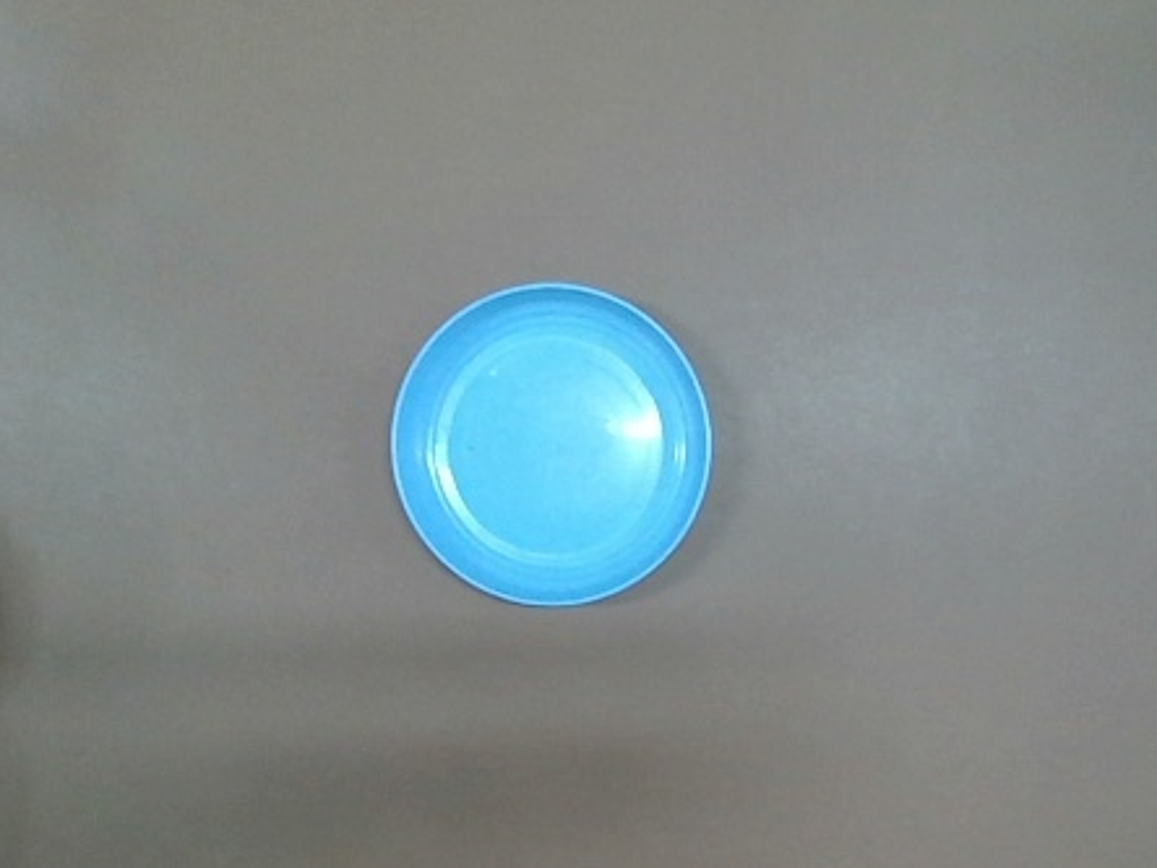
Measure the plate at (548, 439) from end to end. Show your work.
Actual size ≈ 19.6 cm
Endpoints: (551, 285), (551, 603)
Size in pixels = 603 - 285 = 318 px
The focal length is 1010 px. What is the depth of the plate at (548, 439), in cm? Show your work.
Distance = focal length * actual size / size in pixels = 1010 * 19.6 / 318 = 62.3 cm
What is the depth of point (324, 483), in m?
0.645
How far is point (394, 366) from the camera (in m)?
0.639
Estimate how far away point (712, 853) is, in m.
0.657
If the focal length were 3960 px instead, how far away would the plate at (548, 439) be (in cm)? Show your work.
Distance = focal length * actual size / size in pixels = 3960 * 19.6 / 318 = 244.1 cm
